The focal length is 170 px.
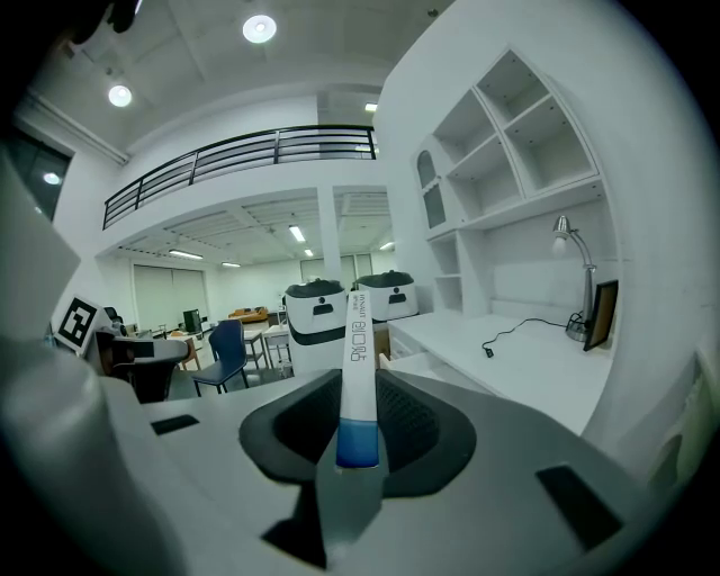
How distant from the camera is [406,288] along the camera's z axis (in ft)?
4.801

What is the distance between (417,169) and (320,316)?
1.314 meters

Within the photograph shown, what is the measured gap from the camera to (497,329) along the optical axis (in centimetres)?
62.5

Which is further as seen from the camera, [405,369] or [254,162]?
[254,162]

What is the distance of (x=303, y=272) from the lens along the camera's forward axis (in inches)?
195.77

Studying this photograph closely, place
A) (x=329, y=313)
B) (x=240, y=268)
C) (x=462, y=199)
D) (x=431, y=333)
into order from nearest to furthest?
1. (x=431, y=333)
2. (x=462, y=199)
3. (x=329, y=313)
4. (x=240, y=268)

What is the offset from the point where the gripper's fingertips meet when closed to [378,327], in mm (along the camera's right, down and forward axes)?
(154, 245, 1091)

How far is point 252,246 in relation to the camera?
13.862 feet

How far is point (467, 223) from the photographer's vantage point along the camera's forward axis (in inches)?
28.59

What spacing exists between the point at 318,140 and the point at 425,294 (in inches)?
110.04

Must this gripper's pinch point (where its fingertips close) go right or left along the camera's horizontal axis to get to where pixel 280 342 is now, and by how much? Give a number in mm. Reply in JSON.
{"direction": "left", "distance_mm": 1007}

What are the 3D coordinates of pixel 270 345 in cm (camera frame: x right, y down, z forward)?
(-115.8, 78.5, 203.6)

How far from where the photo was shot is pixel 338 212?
319.8 cm

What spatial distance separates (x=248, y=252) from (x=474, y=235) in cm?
507.0

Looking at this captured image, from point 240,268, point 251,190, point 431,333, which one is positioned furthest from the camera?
point 240,268

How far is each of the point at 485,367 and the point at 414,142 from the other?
1.876m

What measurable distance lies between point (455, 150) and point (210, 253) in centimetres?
573.6

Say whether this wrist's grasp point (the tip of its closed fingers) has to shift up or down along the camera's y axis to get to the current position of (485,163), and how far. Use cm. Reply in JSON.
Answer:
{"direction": "up", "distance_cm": 67.3}

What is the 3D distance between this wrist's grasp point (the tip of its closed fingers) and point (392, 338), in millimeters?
963

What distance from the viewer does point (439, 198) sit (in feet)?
2.869

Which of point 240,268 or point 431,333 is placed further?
point 240,268

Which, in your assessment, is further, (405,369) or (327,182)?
(327,182)

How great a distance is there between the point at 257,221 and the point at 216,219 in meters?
0.827

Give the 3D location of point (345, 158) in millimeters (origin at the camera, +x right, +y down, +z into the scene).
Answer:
(-189, -1992, 2256)

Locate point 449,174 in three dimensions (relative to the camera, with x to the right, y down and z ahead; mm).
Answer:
(499, -612, 765)

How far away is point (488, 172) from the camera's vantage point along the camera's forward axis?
0.697 m

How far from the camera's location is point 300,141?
2125mm
